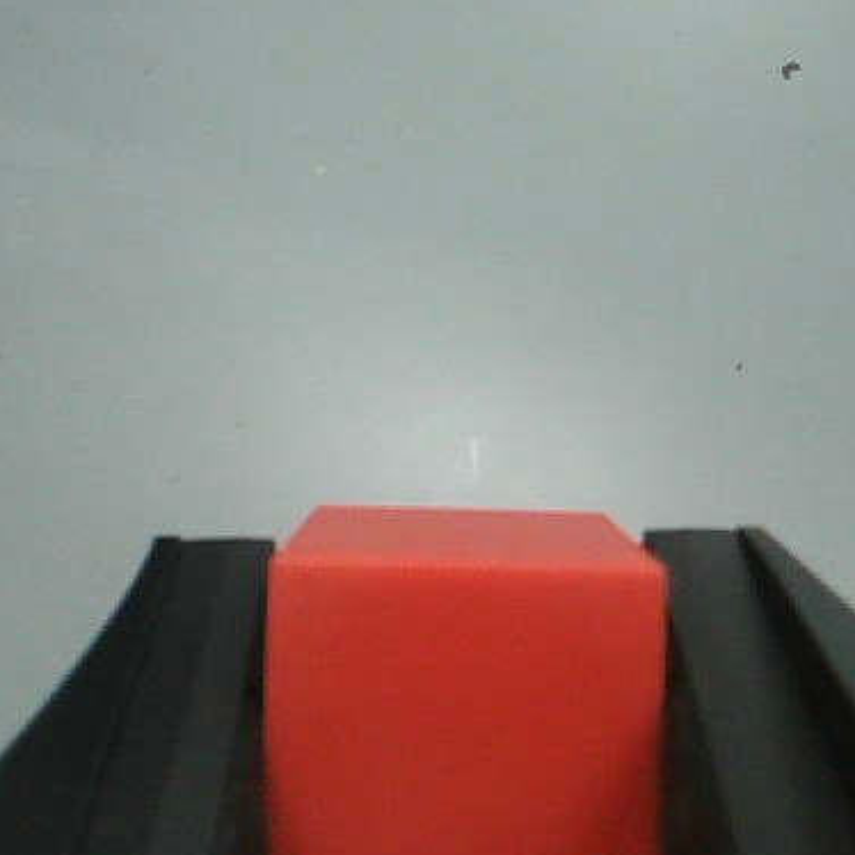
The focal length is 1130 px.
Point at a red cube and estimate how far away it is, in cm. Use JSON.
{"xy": [467, 659], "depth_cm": 8.9}
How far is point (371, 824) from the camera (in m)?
0.089
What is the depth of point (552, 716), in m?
0.090
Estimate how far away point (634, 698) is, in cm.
8.9
